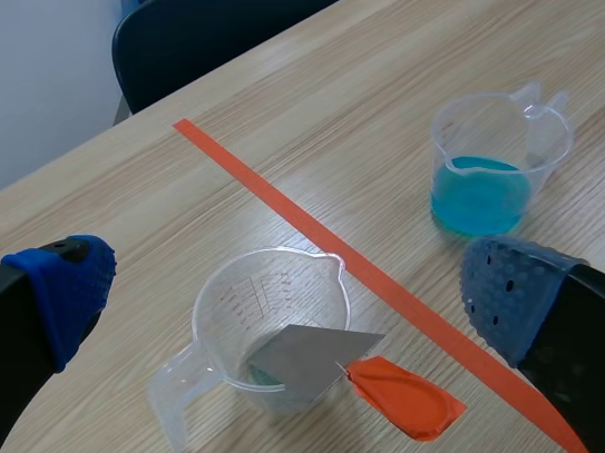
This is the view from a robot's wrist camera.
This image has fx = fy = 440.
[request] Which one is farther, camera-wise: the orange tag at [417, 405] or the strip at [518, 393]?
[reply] The strip.
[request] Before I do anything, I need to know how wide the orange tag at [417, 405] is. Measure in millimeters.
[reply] 18 millimeters.
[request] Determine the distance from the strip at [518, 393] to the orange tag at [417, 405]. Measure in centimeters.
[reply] 18.6 centimeters.
